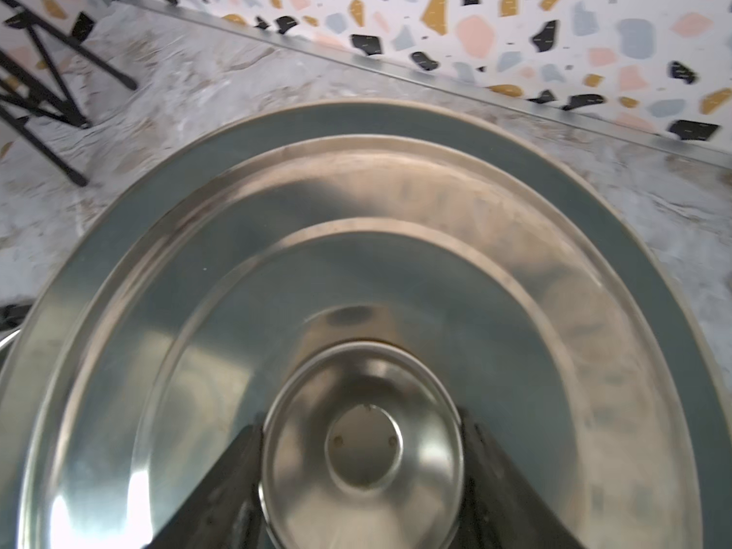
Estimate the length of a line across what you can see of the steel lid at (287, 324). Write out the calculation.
Actual span ≈ 23.4 cm
Opposite edges: (26, 324), (690, 324)
Span in the image = 690 − 26 = 664 px
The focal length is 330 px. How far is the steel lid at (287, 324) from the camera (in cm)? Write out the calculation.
Depth = focal length × actual span / span in the image = 330 × 23.4 / 664 = 11.6 cm
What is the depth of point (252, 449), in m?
0.081
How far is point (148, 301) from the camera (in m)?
0.128
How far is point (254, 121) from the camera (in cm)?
12.5
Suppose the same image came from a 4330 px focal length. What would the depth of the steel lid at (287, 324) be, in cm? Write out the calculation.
Depth = focal length × actual span / span in the image = 4330 × 23.4 / 664 = 152.6 cm
